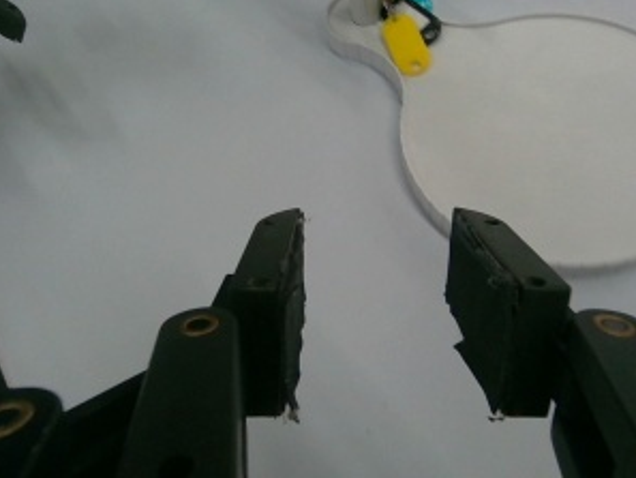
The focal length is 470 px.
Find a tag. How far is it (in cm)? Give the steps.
Pixel: (403, 43)
Opposite edges: (392, 17), (420, 73)
Apparent size = √((420 − 392)² + (73 − 17)²) = 63 px
Physical size ≈ 4.1 cm
Distance from the camera = focal length × physical size ÷ apparent size = 470 × 4.1 ÷ 63 = 30.6 cm
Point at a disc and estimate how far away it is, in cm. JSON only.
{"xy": [572, 138], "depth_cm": 25.6}
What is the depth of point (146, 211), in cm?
29.2
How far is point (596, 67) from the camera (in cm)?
27.5
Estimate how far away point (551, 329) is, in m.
0.073
